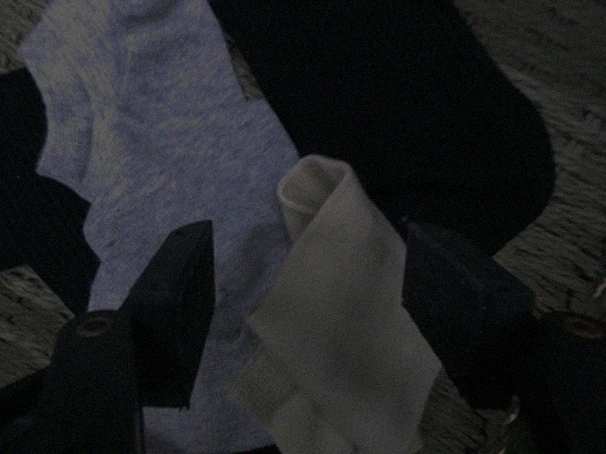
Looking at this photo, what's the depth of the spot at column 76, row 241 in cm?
14.0 cm
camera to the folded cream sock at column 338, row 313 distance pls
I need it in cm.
12.0 cm
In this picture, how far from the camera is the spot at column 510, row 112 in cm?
14.8 cm
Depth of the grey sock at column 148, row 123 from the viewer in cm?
13.5 cm
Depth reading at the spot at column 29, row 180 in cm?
13.7 cm
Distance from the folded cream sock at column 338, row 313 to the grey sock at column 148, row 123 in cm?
8.7 cm
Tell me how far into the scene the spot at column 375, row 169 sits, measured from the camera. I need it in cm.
14.5 cm
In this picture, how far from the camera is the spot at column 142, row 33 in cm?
13.4 cm
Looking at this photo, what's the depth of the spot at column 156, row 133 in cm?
13.5 cm
